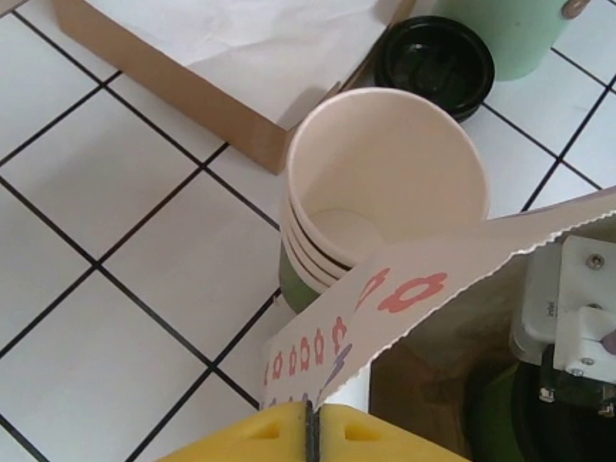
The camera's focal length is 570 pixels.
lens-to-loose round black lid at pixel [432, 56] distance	17.7 inches
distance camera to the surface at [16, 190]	14.7 inches
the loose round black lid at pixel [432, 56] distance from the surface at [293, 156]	10.2 inches
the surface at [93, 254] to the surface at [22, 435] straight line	4.5 inches
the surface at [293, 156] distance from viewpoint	9.3 inches
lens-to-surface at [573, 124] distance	18.6 inches
